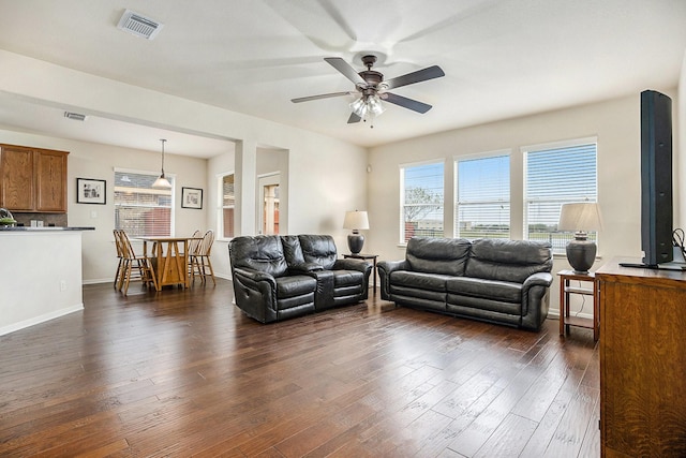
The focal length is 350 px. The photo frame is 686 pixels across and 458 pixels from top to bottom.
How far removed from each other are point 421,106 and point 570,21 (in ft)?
4.20

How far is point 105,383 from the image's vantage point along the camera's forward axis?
2.41 m

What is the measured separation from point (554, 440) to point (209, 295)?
16.1ft

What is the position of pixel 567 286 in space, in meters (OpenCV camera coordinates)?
(2.43, 0.63, 3.82)

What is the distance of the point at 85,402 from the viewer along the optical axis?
2143 millimetres

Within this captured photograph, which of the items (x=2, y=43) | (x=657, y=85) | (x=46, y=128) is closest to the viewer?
(x=2, y=43)

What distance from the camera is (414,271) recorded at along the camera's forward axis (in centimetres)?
511

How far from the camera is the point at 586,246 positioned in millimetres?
3613

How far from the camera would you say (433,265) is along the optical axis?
16.3 feet

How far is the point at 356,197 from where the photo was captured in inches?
258

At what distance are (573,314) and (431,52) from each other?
3595 millimetres

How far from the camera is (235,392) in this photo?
91.0 inches

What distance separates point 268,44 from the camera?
2.96 meters

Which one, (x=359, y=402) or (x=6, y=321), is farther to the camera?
(x=6, y=321)

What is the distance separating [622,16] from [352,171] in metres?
4.38

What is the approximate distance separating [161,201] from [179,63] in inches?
194

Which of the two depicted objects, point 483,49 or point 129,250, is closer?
point 483,49

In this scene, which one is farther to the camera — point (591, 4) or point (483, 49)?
point (483, 49)

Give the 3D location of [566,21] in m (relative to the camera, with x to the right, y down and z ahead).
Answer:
(1.64, -1.52, 2.59)

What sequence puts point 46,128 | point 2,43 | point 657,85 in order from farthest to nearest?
point 46,128 → point 657,85 → point 2,43

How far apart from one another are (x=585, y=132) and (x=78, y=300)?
21.8ft

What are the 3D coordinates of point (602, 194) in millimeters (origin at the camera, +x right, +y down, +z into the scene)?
(3104, -410, 4207)

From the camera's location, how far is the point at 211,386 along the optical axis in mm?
2385
